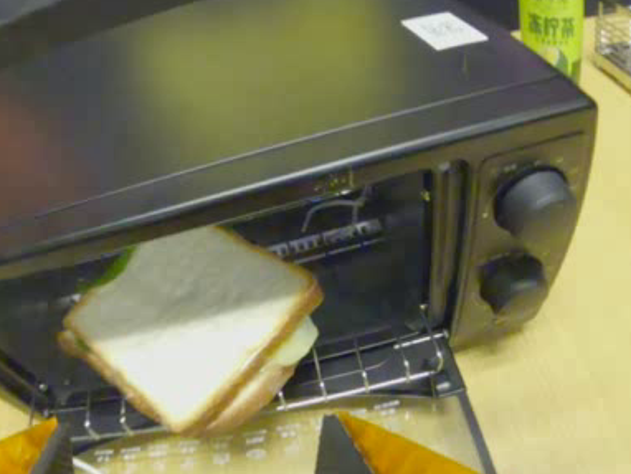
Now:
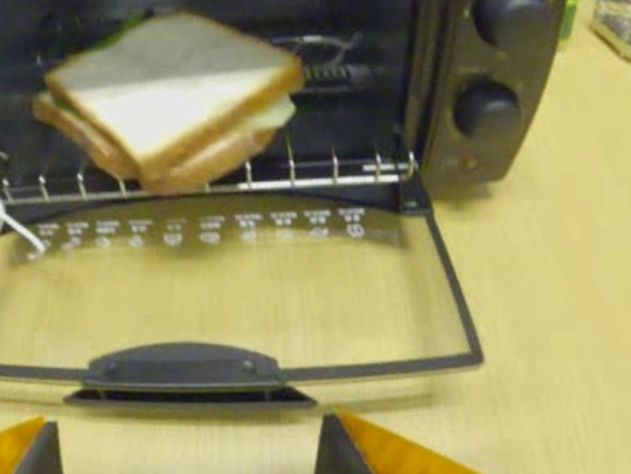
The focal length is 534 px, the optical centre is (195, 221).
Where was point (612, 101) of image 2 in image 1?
[629, 153]
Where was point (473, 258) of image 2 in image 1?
[507, 392]
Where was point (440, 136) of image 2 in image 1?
[468, 309]
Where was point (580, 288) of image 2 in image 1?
[615, 412]
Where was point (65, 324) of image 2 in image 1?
out of view
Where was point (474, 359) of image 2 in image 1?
out of view
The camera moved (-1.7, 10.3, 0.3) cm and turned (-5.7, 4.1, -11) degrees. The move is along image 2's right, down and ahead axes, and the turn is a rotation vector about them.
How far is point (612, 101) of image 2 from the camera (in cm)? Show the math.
In image 1: (629, 153)
Lens distortion: too large to triangulate
Depth by eye ≈ 36.2 cm
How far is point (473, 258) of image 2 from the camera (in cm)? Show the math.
In image 1: (507, 392)
Lens distortion: too large to triangulate
Depth by eye ≈ 26.9 cm
